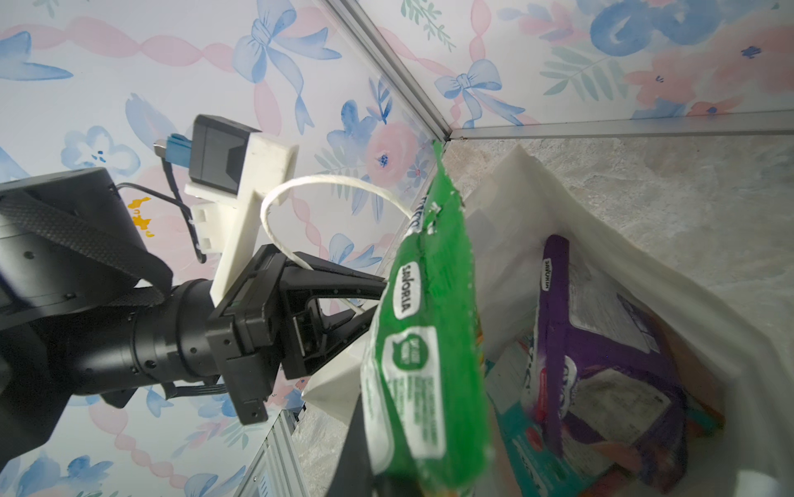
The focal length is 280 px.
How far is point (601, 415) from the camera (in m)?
0.206
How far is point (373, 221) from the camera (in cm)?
65.2
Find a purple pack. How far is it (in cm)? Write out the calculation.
Position in the image: (602, 385)
Endpoints: (529, 350), (676, 374)
Size in the image = √((676 − 529)² + (374 − 350)²) = 149 px
Real size ≈ 10.5 cm
Distance from the camera = focal length × real size / size in the image = 280 × 10.5 / 149 = 19.7 cm
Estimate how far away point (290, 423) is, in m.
0.629
